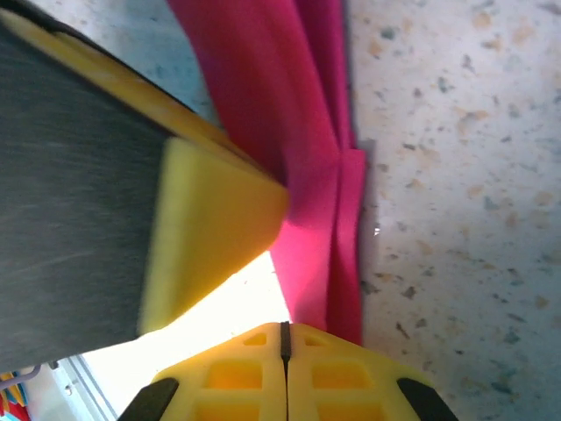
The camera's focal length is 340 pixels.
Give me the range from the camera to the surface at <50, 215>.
Roughly 4.8 centimetres.

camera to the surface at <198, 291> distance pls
Looks like 6.5 centimetres.

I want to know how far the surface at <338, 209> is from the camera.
Its depth is about 7.9 centimetres.

